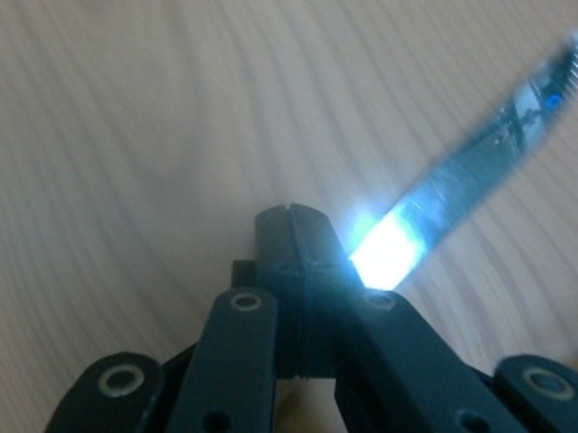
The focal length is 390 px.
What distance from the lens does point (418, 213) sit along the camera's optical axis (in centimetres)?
11.4

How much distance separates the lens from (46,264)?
0.110 meters

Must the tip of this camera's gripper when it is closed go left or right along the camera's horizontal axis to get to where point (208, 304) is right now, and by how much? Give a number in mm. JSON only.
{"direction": "left", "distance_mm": 21}

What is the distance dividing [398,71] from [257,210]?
0.193ft

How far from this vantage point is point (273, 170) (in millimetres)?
115

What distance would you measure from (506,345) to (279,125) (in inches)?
3.41

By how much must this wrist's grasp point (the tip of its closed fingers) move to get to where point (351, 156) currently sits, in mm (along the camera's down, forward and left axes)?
(-24, 3, -20)

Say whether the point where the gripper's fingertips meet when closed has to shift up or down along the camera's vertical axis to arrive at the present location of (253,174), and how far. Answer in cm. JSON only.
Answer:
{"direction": "up", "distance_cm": 1.9}

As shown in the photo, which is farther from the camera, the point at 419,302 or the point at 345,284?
the point at 419,302

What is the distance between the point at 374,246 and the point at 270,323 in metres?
0.055

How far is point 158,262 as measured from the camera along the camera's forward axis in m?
0.111

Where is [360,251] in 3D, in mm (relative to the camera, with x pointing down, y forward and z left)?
(10, 112, -20)

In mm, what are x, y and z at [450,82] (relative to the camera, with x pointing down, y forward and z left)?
(-39, 119, -47)

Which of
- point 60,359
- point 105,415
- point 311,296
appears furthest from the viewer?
point 60,359

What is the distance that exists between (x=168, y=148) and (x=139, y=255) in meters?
0.033

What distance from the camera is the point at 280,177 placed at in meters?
0.115

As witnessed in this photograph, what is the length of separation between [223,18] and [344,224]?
0.074 m

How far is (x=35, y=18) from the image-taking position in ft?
0.397

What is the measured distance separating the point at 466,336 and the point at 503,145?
5.4cm

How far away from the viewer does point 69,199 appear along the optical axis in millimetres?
113

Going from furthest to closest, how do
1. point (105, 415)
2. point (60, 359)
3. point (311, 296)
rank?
point (60, 359)
point (311, 296)
point (105, 415)

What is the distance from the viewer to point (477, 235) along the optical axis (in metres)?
0.113

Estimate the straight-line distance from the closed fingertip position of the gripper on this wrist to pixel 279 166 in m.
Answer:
0.021

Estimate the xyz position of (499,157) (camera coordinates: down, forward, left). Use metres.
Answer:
(-0.017, 0.116, -0.059)

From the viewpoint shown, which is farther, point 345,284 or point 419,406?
point 345,284

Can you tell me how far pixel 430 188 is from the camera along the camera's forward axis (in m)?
0.115
